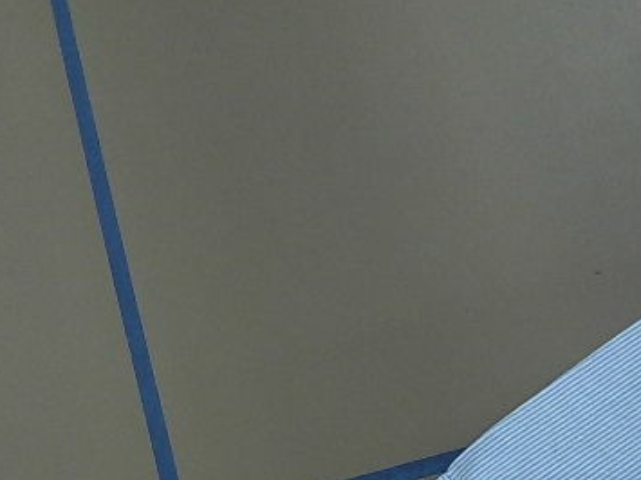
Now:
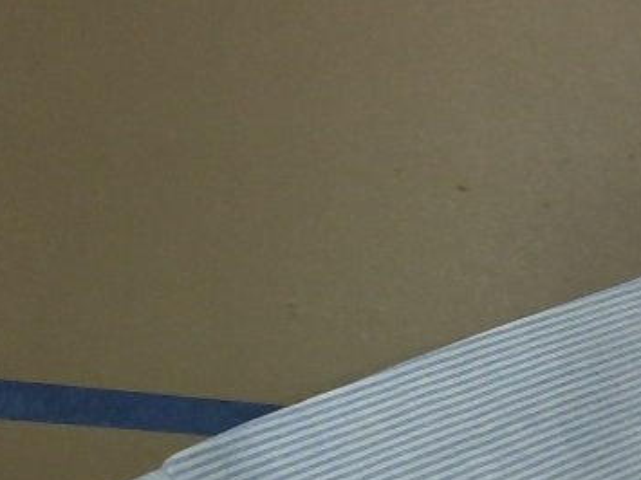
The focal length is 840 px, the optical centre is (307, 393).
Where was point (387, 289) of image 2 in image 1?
[544, 337]
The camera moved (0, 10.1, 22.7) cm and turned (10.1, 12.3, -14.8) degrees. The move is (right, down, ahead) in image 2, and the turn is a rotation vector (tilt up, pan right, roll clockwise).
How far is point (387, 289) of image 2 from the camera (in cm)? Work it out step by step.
Match in image 1: (544, 337)
Lens distortion: small
With the camera's turn undone = (544, 337) rotated by (-10.1, -12.3, 14.8) degrees = (348, 522)
Disparity in y = 522 - 289 = 233 px
Pixels from centre = 522 - 393 = 129 px
Depth = (focal length * move down - pixels from centre * move ahead) / disparity = (840 * 10.1 - 129 * 22.7) / 233 = (8484 - 2928.3) / 233 = 5555.7 / 233 = 23.8 cm
